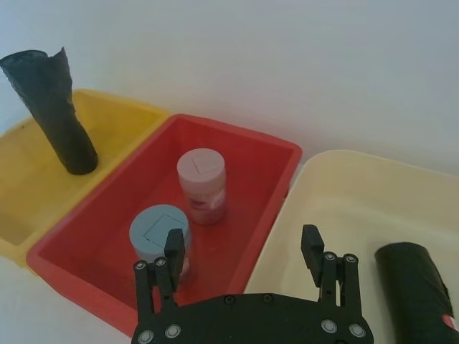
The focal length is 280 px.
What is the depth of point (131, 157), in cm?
34.0
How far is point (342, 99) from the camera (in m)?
0.347
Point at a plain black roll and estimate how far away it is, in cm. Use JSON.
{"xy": [40, 78], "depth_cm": 31.1}
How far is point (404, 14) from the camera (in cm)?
26.2
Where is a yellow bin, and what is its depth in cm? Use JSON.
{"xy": [39, 193], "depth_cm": 39.8}
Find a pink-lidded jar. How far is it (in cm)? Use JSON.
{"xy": [201, 165], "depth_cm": 30.5}
